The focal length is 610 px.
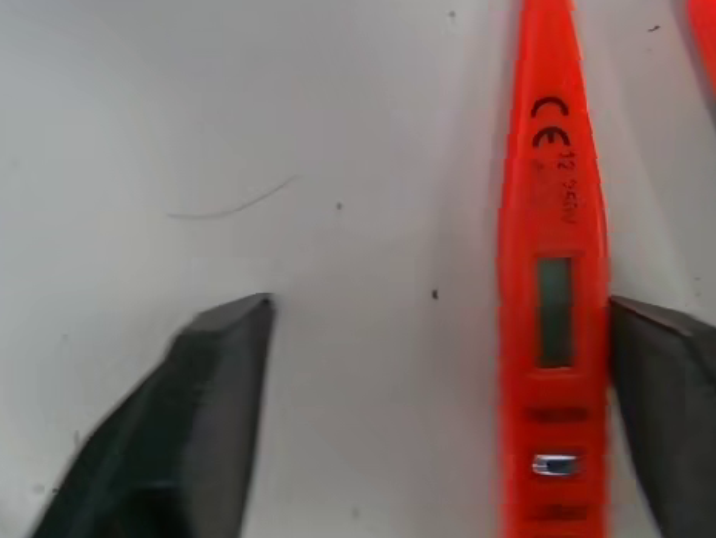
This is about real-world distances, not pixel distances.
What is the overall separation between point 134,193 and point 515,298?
6.5 cm

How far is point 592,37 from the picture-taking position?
0.097 metres

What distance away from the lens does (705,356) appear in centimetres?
7.1

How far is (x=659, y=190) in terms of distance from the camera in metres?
0.097

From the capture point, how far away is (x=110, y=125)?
0.340 ft

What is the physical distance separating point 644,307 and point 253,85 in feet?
0.237

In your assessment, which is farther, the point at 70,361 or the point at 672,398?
the point at 70,361

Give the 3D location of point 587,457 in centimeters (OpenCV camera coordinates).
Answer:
(3.6, 3.0, 9.3)

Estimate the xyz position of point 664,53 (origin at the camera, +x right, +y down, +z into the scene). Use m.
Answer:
(0.050, -0.036, 0.098)

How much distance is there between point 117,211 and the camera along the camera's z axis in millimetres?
104

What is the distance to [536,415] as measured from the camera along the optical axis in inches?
3.67

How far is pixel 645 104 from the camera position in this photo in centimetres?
9.7

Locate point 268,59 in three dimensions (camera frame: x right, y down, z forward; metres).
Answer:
(-0.015, -0.035, 0.102)

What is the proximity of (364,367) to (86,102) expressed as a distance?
0.064 metres

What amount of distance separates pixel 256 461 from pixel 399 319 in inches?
1.29

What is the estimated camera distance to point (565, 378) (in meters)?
0.092

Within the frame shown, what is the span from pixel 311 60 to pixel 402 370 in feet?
0.176

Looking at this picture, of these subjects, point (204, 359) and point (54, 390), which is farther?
point (54, 390)

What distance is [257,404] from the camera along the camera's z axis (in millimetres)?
98

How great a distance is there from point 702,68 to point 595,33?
0.74 inches
